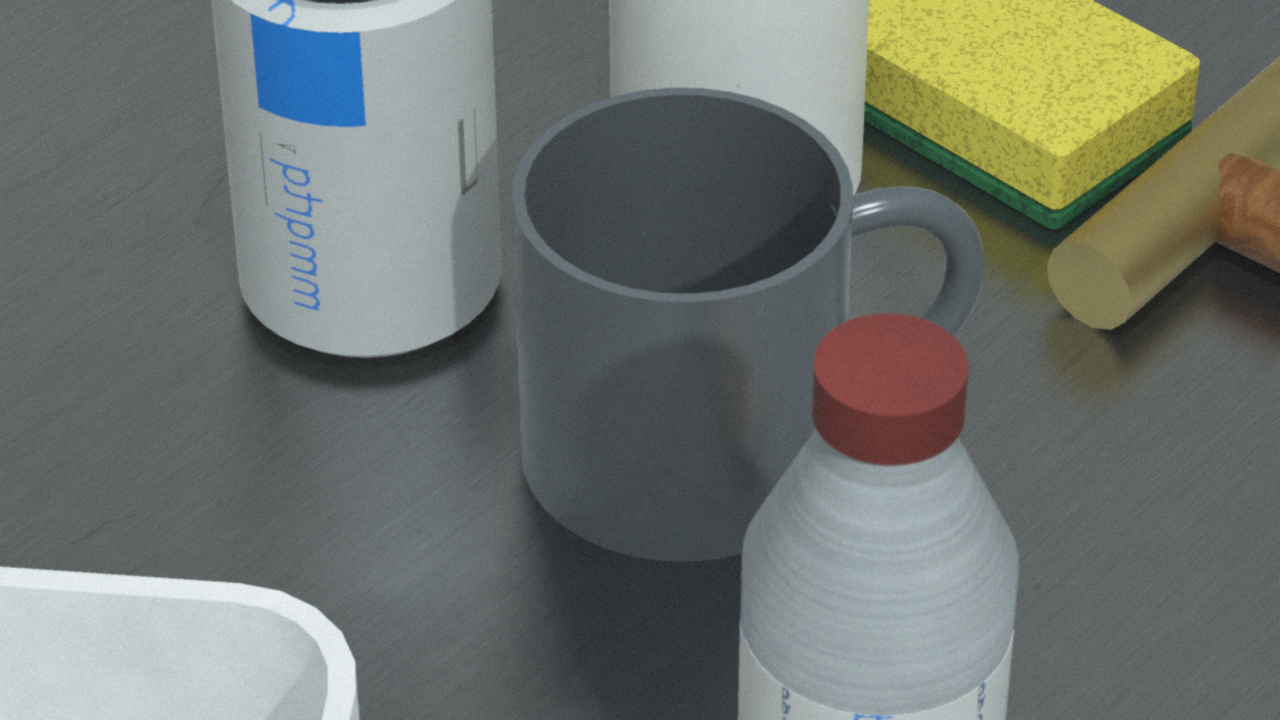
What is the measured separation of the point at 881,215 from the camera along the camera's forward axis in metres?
0.905

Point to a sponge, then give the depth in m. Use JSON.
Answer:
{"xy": [1028, 96], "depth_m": 1.013}

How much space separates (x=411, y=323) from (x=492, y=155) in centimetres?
4.9

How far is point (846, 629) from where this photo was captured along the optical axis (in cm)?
72.7

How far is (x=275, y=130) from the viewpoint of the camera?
3.032 feet

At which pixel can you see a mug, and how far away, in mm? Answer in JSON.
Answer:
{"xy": [695, 374], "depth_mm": 877}

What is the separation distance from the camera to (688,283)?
37.86 inches

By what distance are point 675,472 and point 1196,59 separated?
22.4cm

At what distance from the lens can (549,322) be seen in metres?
0.886

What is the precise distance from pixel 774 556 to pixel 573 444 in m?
0.176

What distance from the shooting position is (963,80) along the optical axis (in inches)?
40.08

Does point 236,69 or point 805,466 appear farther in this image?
point 236,69

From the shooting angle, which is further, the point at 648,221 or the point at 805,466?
the point at 648,221

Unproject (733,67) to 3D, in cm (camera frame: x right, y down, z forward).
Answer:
(2.5, -7.7, 97.0)

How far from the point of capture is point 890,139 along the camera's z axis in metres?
1.045

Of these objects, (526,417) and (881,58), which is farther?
(881,58)

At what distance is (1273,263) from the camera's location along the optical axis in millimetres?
989

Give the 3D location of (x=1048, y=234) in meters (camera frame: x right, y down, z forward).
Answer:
(0.112, -0.034, 1.013)

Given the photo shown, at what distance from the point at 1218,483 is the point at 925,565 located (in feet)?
0.768
